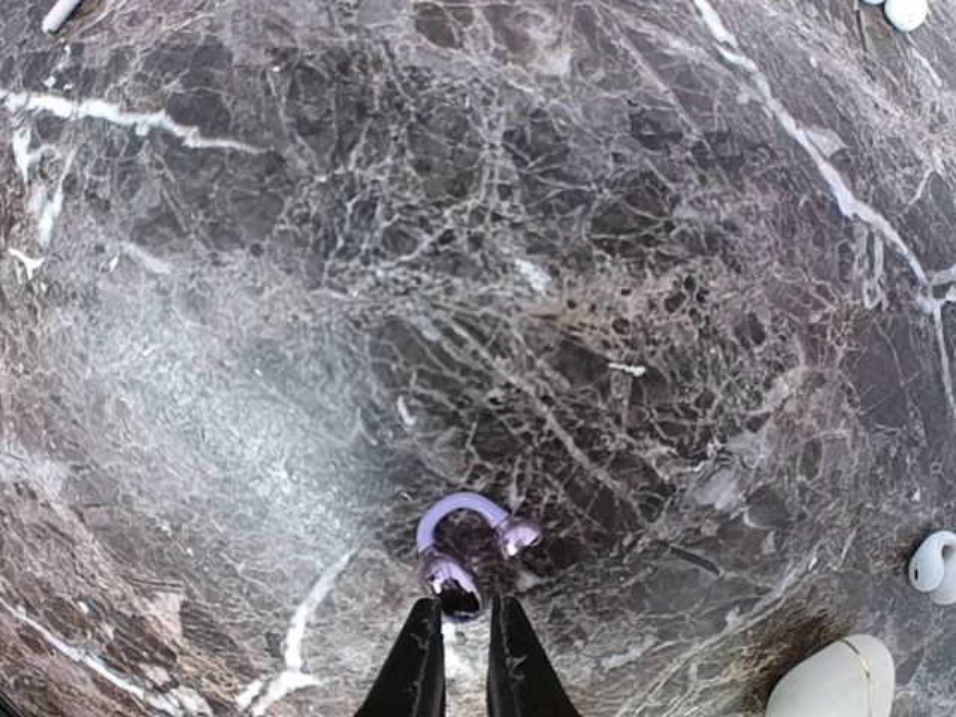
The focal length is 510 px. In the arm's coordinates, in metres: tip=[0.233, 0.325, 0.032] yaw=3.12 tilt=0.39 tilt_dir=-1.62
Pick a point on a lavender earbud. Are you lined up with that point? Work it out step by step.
Lavender earbud: pixel (445, 578)
Where the gripper would land: (465, 583)
Offset right in the picture ≈ -0.004 m
Offset up in the picture ≈ 0.001 m
Picture right, in the arm's axes = (cos(yaw), sin(yaw)) = (cos(3.12), sin(3.12)) = (-1.000, 0.022)
Picture up, in the arm's axes = (-sin(yaw), cos(yaw)) = (-0.022, -1.000)
Move = offset right × picture right + offset up × picture up = -0.004 × (-1.000, 0.022) + 0.001 × (-0.022, -1.000) = (0.004, -0.001) m
New position = tip + move = (0.233, 0.325) + (0.004, -0.001) = (0.237, 0.324) m
Length of the move = √(0.004² + (-0.001)²) = 0.004 m
Lined up (within 0.02 m)? 0.004 < 0.02, so yes
